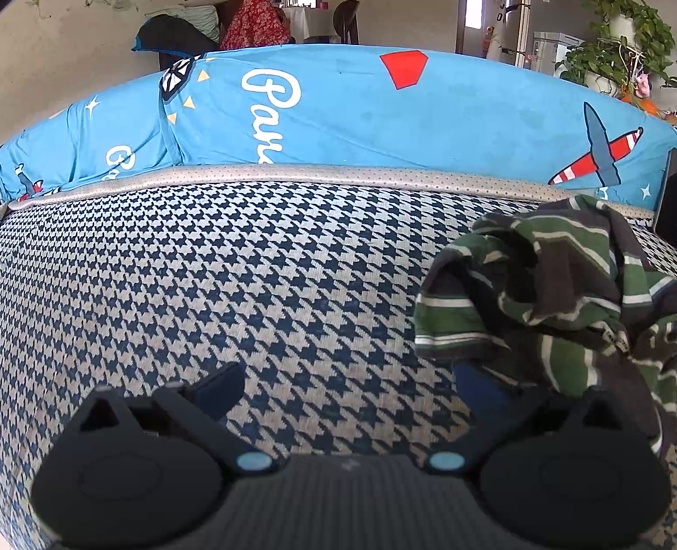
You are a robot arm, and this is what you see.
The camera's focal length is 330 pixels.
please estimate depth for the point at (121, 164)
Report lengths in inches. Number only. 18.1
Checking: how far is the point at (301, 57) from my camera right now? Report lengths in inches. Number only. 14.4
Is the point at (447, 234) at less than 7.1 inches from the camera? No
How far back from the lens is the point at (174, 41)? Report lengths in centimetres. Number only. 137.4
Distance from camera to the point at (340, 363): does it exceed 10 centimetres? Yes
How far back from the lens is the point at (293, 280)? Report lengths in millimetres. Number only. 287
